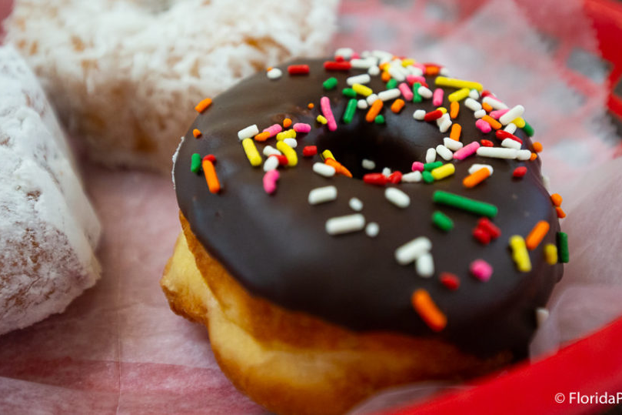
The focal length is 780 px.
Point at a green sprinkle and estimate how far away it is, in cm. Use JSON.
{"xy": [464, 203], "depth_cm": 14.8}
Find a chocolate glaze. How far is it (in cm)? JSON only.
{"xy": [363, 261], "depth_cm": 13.9}
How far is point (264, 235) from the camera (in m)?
0.143
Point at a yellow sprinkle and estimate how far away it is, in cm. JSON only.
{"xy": [457, 83], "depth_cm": 18.6}
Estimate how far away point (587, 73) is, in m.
0.228
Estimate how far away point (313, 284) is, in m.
0.137
